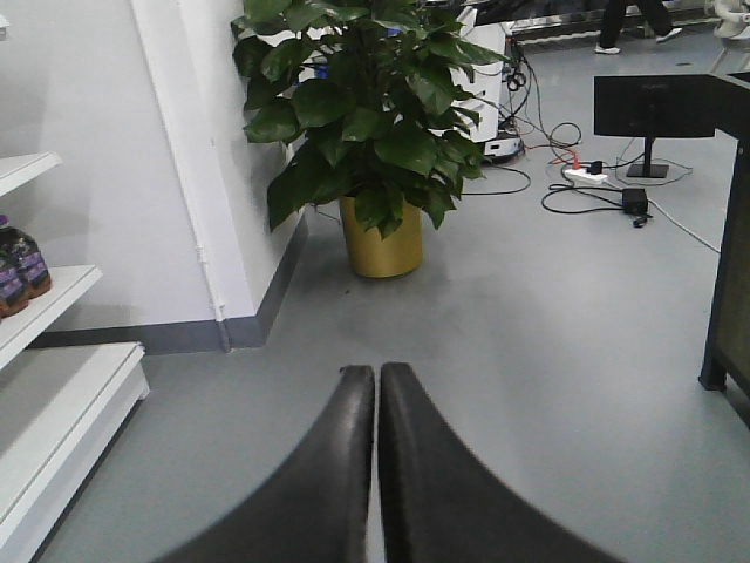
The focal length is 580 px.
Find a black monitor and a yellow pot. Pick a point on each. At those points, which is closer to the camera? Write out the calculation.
Black monitor: at (668, 106), depth ≈ 273.0 cm
Yellow pot: at (376, 257), depth ≈ 218.6 cm
Comparison: 218.6 < 273.0
Closer to the camera: yellow pot
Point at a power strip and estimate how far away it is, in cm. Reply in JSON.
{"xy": [577, 175], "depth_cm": 301.1}
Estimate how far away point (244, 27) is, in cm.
182.4
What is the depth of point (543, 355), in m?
1.709
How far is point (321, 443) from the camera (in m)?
0.085
